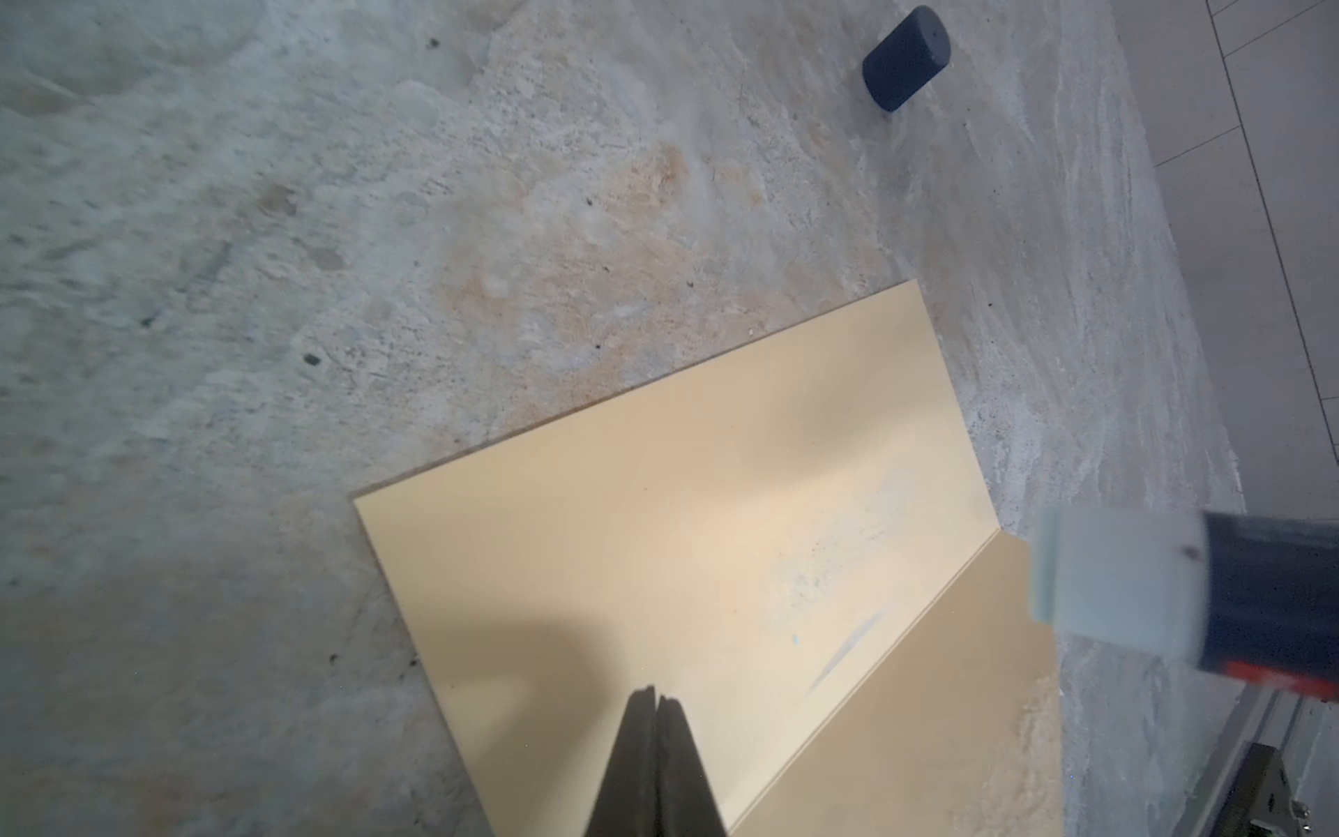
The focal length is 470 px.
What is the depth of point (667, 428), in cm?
13.1
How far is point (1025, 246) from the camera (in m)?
0.265
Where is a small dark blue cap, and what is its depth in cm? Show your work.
Pixel: (909, 59)
Edges: (886, 38), (928, 80)
Apparent span = √((928 - 886)² + (80 - 38)²) = 59 px
Physical span ≈ 2.5 cm
Distance from the camera = focal length × physical span / apparent span = 470 × 2.5 / 59 = 19.9 cm
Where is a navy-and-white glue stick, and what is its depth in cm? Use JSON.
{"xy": [1146, 585], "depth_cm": 7.5}
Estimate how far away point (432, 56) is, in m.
0.115
